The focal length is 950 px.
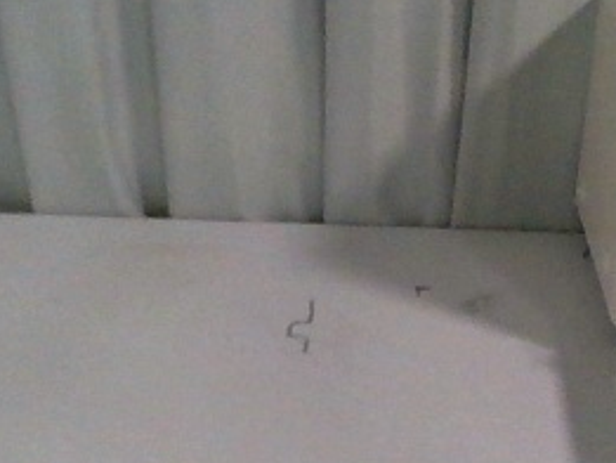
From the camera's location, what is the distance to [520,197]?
28.04 inches

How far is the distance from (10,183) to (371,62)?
311mm

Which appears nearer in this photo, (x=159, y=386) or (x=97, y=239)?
(x=159, y=386)

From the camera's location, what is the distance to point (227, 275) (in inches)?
28.36

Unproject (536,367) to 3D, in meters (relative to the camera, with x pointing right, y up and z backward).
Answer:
(0.146, -0.086, -0.585)

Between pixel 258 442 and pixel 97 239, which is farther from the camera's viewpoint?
pixel 97 239

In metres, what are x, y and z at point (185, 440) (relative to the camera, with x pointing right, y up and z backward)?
(-0.068, -0.117, -0.525)

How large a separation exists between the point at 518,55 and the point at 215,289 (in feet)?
0.897

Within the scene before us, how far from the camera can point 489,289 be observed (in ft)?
2.252

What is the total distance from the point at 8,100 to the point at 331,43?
255 millimetres

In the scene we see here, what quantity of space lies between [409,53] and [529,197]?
0.465ft

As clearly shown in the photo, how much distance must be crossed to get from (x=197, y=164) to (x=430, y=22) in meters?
0.209

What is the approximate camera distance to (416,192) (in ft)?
2.393

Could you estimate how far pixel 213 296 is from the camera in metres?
0.689

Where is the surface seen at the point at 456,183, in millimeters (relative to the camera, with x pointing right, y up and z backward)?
(114, 36, -715)

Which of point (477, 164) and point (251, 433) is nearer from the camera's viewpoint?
point (251, 433)

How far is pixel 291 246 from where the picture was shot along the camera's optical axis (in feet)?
2.495

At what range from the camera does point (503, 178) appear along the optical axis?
707mm

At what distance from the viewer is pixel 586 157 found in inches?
25.94

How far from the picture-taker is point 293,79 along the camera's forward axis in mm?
707

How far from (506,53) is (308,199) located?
19.1 centimetres
